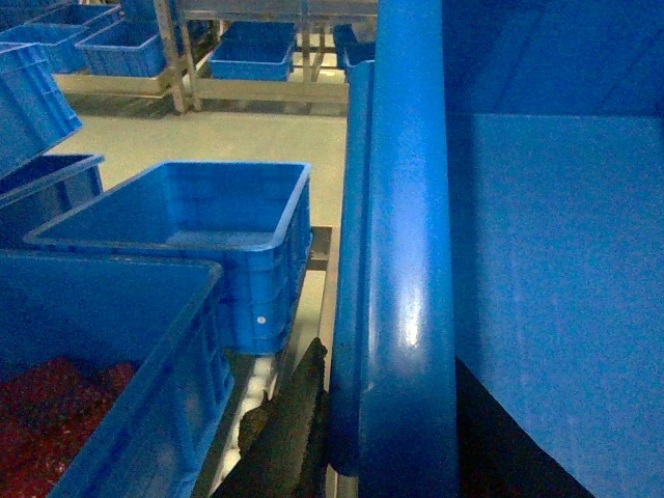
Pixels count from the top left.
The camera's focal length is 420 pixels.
Going straight from the surface at (568, 229) to the surface at (146, 174) covers 77.4 centimeters.
Of the surface at (645, 269) and the surface at (327, 454), the one with the larger depth is the surface at (645, 269).
Seen from the camera, the surface at (396, 436) lies at a depth of 6.8 centimeters.
In this photo, of the surface at (146, 174) and the surface at (403, 48), the more distant one is the surface at (146, 174).
Seen from the camera, the surface at (468, 103) lies further off than the surface at (568, 229) by about 4.0 centimeters.
